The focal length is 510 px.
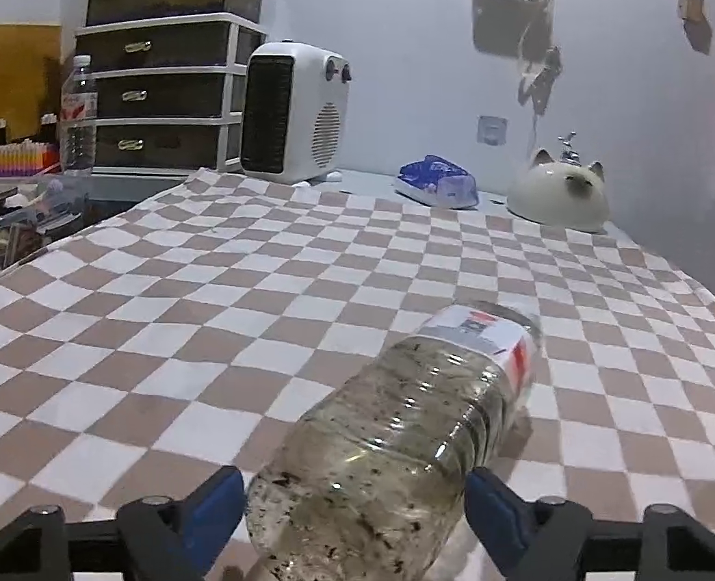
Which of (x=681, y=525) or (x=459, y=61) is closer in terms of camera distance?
(x=681, y=525)

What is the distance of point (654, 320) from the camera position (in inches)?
17.55

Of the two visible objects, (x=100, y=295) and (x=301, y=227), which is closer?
(x=100, y=295)

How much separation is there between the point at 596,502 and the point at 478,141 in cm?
86.1

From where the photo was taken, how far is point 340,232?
0.572 metres

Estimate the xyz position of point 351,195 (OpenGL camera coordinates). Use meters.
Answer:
(-0.009, 0.139, -0.738)

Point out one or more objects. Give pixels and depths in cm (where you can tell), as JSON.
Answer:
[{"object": "clear plastic bottle", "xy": [404, 441]}, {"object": "checked tablecloth", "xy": [151, 338], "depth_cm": 30.7}, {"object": "white heater", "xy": [291, 112], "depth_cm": 69.6}, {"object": "blue packet", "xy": [435, 181], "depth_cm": 76.6}]

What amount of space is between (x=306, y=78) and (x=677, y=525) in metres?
0.731

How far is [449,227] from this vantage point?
0.647m

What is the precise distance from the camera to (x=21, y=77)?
0.906m

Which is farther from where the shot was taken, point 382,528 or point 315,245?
point 315,245

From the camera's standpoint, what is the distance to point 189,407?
0.246m

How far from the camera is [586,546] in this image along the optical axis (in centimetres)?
7.8

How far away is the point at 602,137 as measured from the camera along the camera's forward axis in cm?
90.9

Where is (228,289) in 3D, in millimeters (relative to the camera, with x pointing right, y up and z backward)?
(-101, 2, -392)

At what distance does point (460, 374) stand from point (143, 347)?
0.207 meters

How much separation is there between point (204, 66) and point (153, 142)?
0.534ft

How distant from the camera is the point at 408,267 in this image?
1.601 ft
